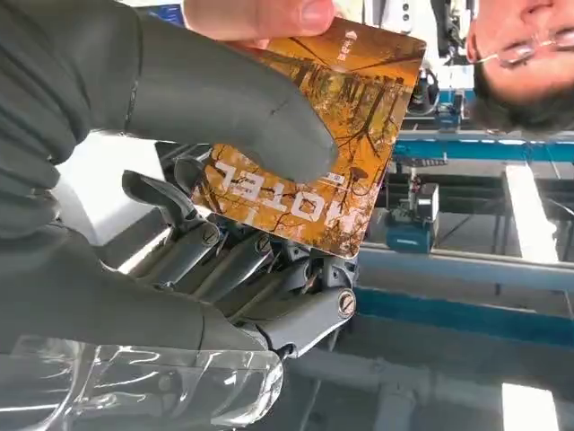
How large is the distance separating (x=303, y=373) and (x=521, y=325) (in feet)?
3.974

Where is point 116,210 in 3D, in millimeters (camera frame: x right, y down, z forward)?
(-1457, -41, 3474)

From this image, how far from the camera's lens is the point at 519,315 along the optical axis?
195.2 centimetres

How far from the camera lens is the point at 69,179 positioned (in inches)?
122.72

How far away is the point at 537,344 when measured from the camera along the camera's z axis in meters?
1.949

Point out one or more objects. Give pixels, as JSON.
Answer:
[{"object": "word HOTEL", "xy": [308, 206]}]

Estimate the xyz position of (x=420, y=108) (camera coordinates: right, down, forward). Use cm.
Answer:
(69.8, -56.2, 197.6)

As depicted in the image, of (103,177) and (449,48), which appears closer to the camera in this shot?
(449,48)

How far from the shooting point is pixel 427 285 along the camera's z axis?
2.297 metres

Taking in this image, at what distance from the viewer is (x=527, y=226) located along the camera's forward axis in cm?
236.5

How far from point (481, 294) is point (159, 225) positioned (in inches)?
105.55

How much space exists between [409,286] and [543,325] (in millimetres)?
748

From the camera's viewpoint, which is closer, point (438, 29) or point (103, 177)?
point (438, 29)

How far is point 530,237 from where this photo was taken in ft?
7.387

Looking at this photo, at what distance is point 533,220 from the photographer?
7.912ft

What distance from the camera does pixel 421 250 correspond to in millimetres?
2132

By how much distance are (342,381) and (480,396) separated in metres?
0.691
